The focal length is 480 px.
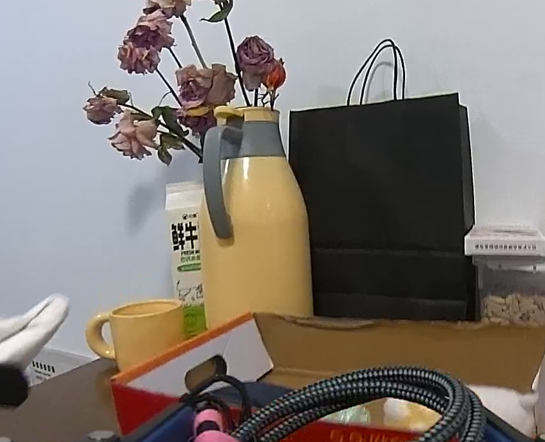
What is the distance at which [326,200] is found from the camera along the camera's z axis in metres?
0.66

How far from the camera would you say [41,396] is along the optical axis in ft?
1.60

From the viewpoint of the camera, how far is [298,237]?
1.878 ft

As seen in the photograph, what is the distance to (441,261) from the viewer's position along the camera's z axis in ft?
1.86

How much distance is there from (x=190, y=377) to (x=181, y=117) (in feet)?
1.25

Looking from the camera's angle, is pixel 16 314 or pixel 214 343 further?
pixel 16 314

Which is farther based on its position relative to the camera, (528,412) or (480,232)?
(480,232)

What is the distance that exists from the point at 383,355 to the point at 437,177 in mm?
238

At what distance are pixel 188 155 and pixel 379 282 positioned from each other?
472mm

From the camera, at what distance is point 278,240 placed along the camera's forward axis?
21.77 inches

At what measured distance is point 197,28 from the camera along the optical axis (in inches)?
34.51

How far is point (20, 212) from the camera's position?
122.2 cm

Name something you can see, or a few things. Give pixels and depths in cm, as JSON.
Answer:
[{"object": "open cardboard box", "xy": [411, 346], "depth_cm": 45.0}]

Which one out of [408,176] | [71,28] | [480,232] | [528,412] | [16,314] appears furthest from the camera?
[16,314]

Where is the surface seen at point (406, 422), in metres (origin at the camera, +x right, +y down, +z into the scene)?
(0.082, 0.123, 0.265)

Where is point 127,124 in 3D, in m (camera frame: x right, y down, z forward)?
(-0.214, -0.146, 0.669)

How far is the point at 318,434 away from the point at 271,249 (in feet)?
1.02

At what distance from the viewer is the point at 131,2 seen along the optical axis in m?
0.97
